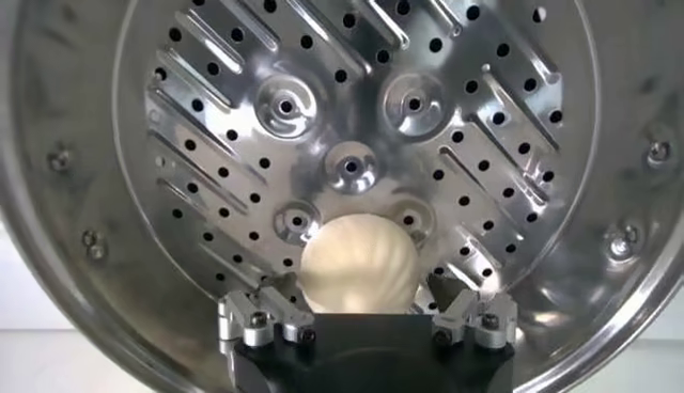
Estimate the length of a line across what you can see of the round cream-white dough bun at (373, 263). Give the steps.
Physical span ~ 8.1 cm
Edges: (300, 263), (418, 263)
Span in pixels = 418 - 300 = 118 px
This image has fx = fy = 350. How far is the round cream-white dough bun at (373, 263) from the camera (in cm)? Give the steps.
Depth = focal length * physical span / span in pixels = 350 * 8.1 / 118 = 24.0 cm
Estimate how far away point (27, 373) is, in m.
0.507
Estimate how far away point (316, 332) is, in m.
0.155
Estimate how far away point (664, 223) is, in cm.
15.7
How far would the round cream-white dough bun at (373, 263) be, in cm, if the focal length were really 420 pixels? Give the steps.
Depth = focal length * physical span / span in pixels = 420 * 8.1 / 118 = 28.8 cm
